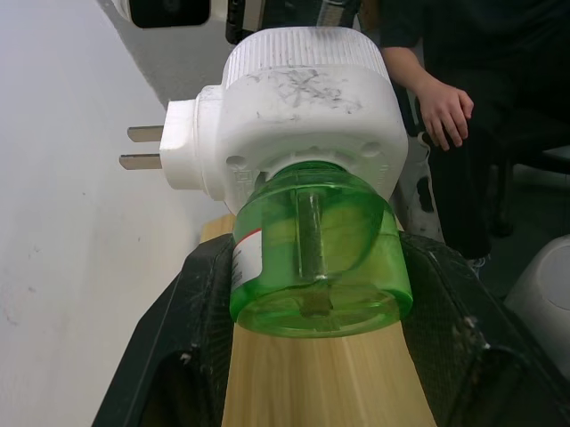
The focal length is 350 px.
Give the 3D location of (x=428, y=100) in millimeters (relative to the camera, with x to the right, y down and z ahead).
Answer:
(315, -242, 758)

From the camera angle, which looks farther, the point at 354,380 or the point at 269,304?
the point at 354,380

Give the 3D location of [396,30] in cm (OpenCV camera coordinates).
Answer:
(27.3, -43.8, 84.0)

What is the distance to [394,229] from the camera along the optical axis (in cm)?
7.9

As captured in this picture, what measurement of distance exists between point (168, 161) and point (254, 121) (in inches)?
1.10

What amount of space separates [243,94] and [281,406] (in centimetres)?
29.1

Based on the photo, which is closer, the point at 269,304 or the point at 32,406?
the point at 269,304

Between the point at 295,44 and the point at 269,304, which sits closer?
the point at 269,304

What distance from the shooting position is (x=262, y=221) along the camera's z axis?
0.076m

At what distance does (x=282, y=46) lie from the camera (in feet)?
0.309

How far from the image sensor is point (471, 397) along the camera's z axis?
0.060 m

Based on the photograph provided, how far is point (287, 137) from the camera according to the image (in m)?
0.084

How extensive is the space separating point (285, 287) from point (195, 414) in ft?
0.091

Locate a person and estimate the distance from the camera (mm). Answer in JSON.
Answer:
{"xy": [443, 107], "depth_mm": 737}

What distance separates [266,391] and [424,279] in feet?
0.952

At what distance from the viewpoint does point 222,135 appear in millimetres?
87

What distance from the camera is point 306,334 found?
0.091 meters

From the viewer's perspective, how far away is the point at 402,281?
0.070m
